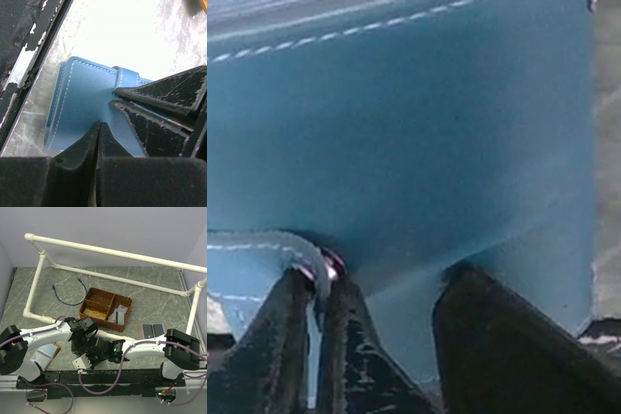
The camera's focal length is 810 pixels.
How far apart, point to point, are the point at 386,131 and the point at 506,289?
1) 0.6 centimeters
2) 1.1 centimeters
3) 4.0 centimeters
4) 2.1 centimeters
=> 3
Please report the distance between the lens and the slate-blue card holder at 388,103.
1) 8.2 centimeters
2) 12.3 centimeters
3) 18.3 centimeters
4) 27.3 centimeters
=> 2
Estimate depth: the point at 386,131.
1) 7.1 centimeters
2) 12.6 centimeters
=> 2
Depth order question: does the point at 539,206 come after the point at 226,75 going away from the camera?
1) Yes
2) No
=> 1
What's the spatial distance between the slate-blue card holder at 388,103 and the point at 398,274?
1) 3.8 centimeters
2) 1.8 centimeters
=> 1
Tell me the distance from the camera to the point at 289,400.
1) 2.3 centimeters
2) 8.8 centimeters
3) 17.1 centimeters
4) 4.5 centimeters
=> 2
Tell me the distance from the camera to the point at 506,289.
1) 14.7 centimeters
2) 9.2 centimeters
=> 1
Give me the depth of the point at 398,274.
1) 14.8 centimeters
2) 35.3 centimeters
3) 22.8 centimeters
4) 9.6 centimeters
=> 1
